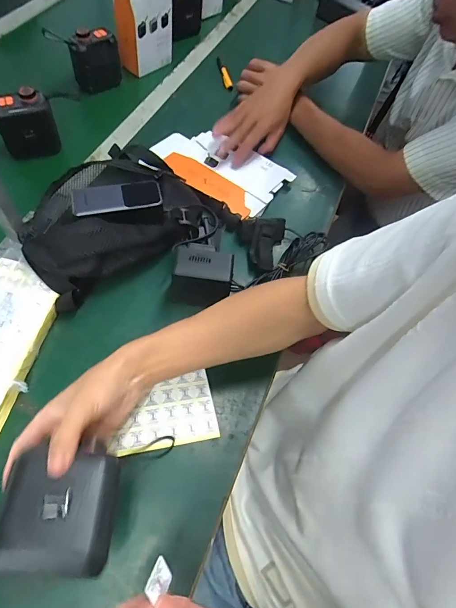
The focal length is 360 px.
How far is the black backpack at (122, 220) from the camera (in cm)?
53.1
